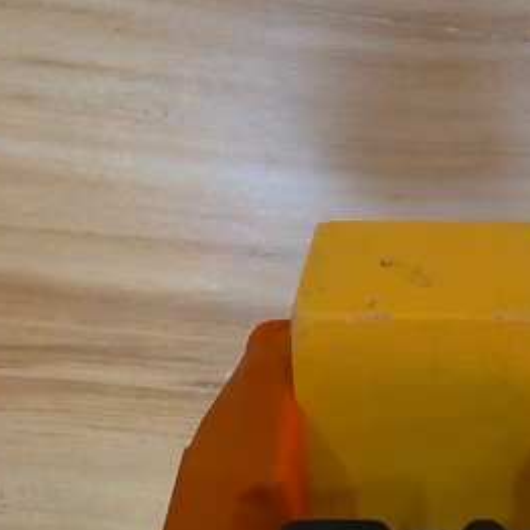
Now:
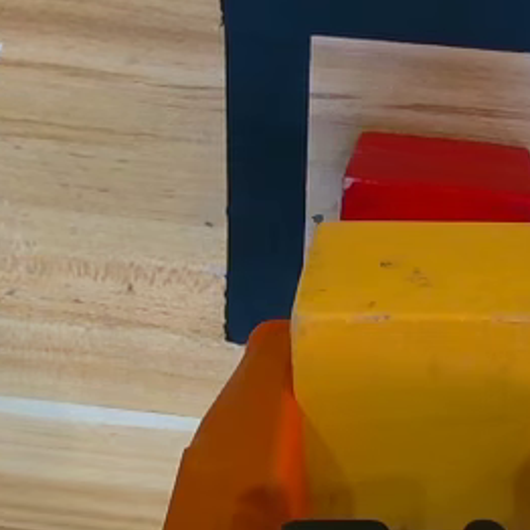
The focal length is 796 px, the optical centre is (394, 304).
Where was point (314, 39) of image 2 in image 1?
out of view
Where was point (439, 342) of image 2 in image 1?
moved
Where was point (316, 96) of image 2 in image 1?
out of view
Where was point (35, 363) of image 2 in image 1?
out of view
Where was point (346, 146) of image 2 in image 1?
out of view
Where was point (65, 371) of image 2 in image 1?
out of view
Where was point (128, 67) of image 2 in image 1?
out of view
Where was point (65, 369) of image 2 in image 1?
out of view
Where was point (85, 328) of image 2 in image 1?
out of view
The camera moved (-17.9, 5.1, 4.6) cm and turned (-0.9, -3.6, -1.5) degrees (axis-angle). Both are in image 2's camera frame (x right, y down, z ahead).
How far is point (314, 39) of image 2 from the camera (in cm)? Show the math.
Same point in image 1: out of view, so can't triangulate
Depth ≈ 18.1 cm
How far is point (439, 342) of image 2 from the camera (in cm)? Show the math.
Same point in image 1: it moved, so can't triangulate
Depth ≈ 11.5 cm
